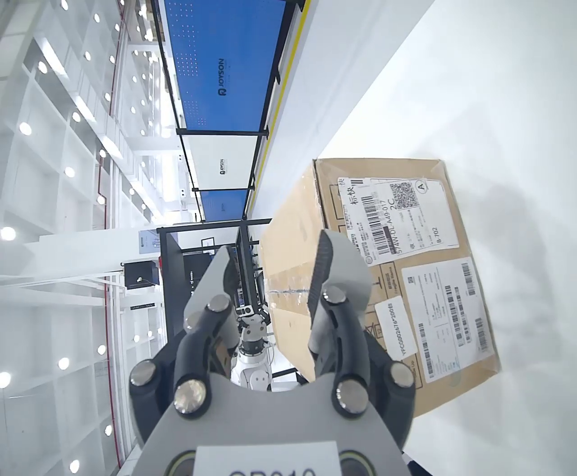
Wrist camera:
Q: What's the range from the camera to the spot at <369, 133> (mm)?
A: 336 mm
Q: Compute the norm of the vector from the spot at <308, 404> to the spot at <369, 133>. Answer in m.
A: 0.372 m
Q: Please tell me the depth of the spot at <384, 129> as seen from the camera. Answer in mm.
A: 303 mm
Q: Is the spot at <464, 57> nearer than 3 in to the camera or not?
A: nope
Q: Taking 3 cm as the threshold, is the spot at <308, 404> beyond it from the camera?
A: yep
